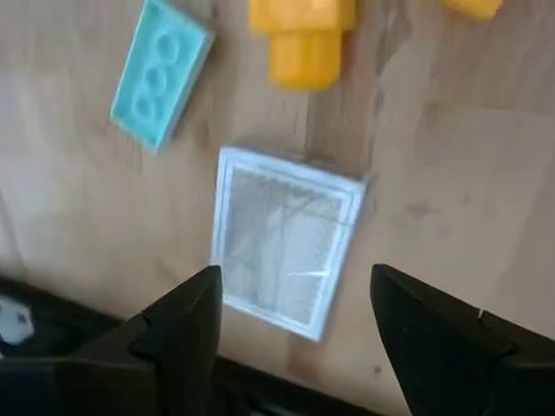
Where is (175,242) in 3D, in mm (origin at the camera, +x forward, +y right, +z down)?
(261, -73, 24)

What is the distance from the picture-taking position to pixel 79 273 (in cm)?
32.7

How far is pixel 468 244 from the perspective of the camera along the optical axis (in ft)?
0.61

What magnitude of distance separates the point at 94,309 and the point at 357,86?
24.3 cm

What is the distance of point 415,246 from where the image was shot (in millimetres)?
196

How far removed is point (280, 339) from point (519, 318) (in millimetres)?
145

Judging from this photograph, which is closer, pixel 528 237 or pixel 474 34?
pixel 474 34

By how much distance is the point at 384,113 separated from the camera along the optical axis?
0.17m

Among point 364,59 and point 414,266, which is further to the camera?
point 414,266

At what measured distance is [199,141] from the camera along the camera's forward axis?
0.706ft

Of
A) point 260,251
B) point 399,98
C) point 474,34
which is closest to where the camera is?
point 474,34

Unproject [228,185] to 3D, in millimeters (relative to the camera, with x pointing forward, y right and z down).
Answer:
(205, -27, -12)

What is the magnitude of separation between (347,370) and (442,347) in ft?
0.66

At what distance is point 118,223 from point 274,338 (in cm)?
14.3

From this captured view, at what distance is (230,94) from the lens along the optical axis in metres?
0.19

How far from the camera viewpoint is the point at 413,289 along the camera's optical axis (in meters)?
0.09

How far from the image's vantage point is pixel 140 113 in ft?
0.67
